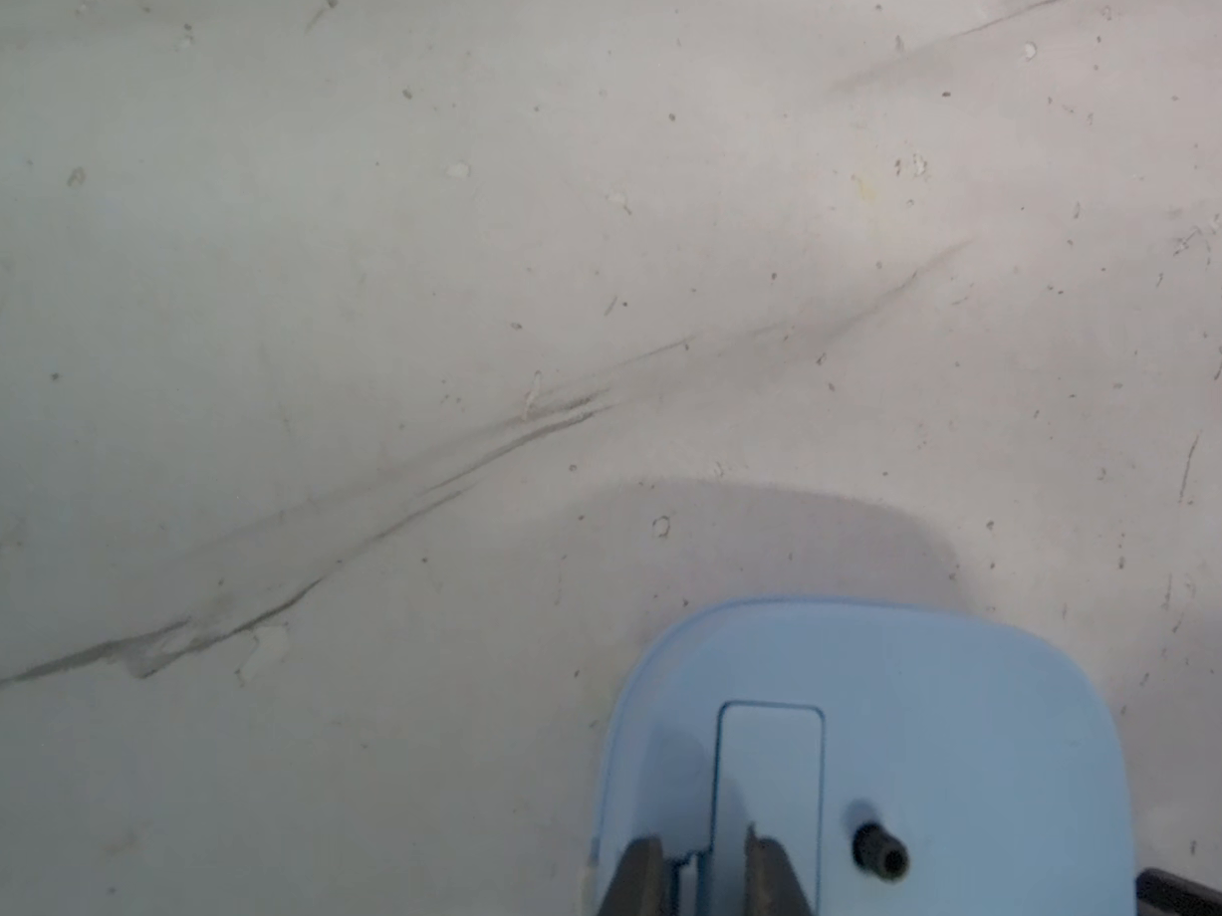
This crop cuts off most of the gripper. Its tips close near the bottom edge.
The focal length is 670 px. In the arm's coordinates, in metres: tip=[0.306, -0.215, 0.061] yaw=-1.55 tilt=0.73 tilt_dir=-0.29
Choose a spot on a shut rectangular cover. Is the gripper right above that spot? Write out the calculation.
Shut rectangular cover: at (770, 770)
Where the gripper would land: (708, 876)
Error right in the picture: about 0.009 m
Error up in the picture: about 0.013 m
Picture right, in the arm's axes = (cos(yaw), sin(yaw)) = (cos(-1.55), sin(-1.55)) = (0.021, -1.000)
Picture up, in the arm's axes = (-sin(yaw), cos(yaw)) = (1.000, 0.021)
Move = error right * picture right + error up * picture up = 0.009 * (0.021, -1.000) + 0.013 * (1.000, 0.021) = (0.013, -0.009) m
Target = tip + move = (0.306, -0.215) + (0.013, -0.009) = (0.319, -0.224) m
Distance to move = sqrt(0.013^2 + (-0.009)^2) = 0.016 m
Lined up (within 0.02 m)? 0.016 < 0.02, so yes
